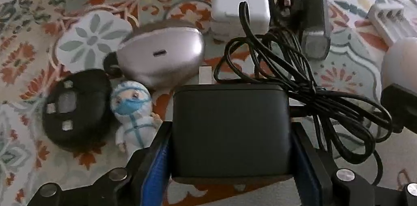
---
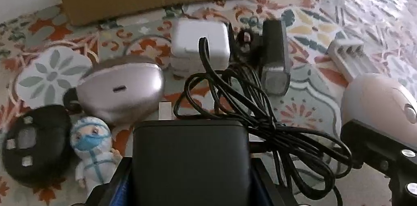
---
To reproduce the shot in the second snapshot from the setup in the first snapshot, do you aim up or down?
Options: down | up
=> up
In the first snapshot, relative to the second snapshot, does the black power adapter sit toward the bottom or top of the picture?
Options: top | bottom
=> top
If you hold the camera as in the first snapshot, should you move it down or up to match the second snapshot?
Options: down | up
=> up
